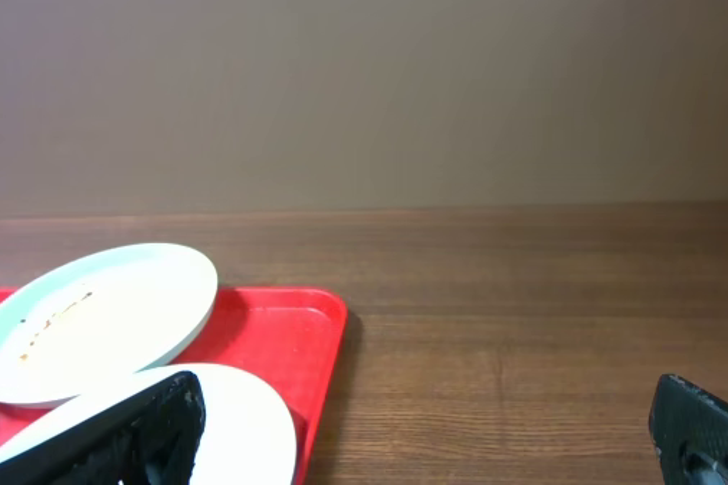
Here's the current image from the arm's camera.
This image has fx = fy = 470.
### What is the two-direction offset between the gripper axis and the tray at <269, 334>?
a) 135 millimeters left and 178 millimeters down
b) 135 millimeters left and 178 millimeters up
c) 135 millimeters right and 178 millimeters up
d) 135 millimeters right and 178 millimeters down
a) 135 millimeters left and 178 millimeters down

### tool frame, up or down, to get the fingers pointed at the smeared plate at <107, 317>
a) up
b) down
b) down

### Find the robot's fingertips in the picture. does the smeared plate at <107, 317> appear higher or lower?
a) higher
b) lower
a) higher

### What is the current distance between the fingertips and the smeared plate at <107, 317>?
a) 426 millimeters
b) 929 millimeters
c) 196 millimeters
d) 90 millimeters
a) 426 millimeters

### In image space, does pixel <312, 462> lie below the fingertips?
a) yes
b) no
a) yes

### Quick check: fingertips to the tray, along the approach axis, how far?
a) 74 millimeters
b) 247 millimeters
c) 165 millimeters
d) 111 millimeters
b) 247 millimeters

